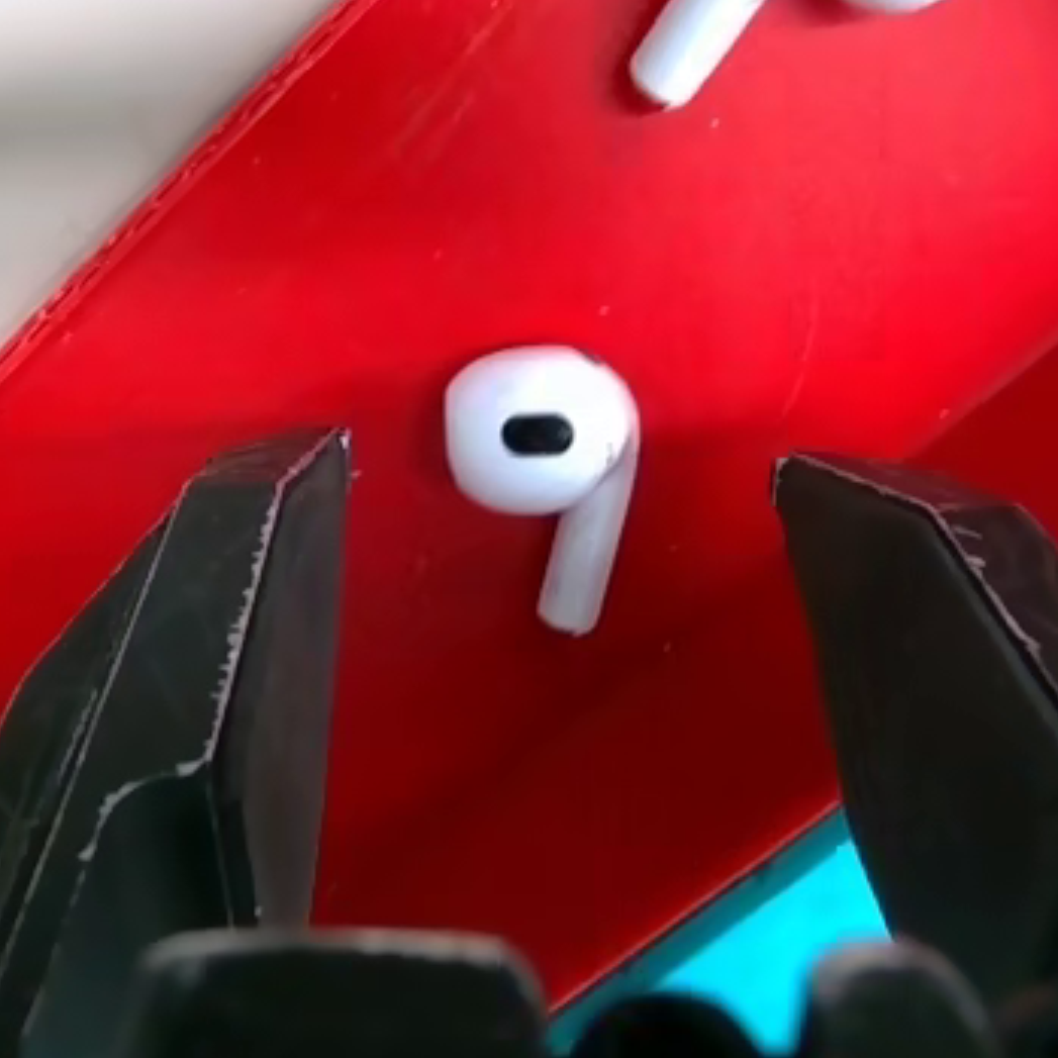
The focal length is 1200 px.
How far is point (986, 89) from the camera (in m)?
0.104
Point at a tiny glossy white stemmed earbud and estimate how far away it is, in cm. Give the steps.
Position in the image: (541, 422)
Edge pixels: (462, 489), (629, 489)
Size in the image = 629 - 462 = 167 px
Actual size ≈ 1.5 cm
Depth = focal length × actual size / size in the image = 1200 × 1.5 / 167 = 10.8 cm
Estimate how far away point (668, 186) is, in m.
0.104
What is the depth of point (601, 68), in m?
0.100
